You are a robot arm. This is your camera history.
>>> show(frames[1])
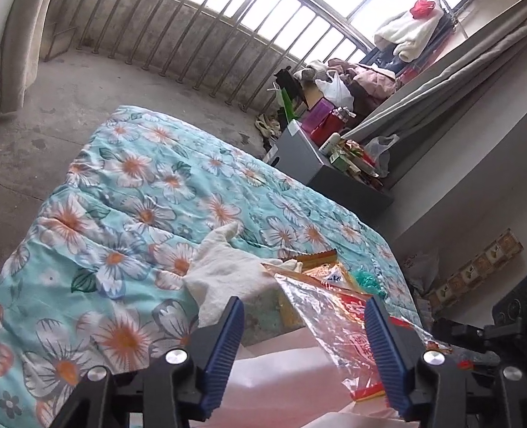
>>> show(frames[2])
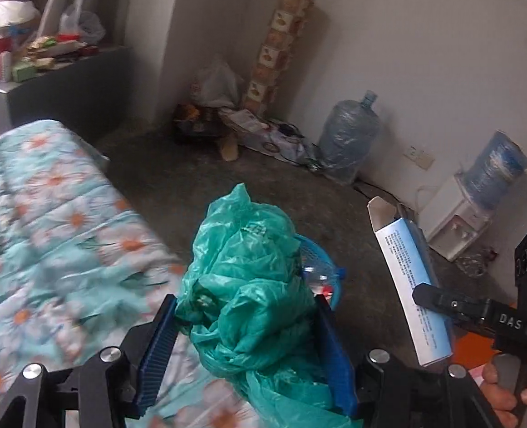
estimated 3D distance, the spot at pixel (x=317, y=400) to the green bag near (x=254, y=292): 0.044 meters
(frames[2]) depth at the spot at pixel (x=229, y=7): 1.120 meters
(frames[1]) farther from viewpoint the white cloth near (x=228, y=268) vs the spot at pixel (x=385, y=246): the spot at pixel (x=385, y=246)
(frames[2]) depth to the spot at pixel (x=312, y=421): 0.068 meters
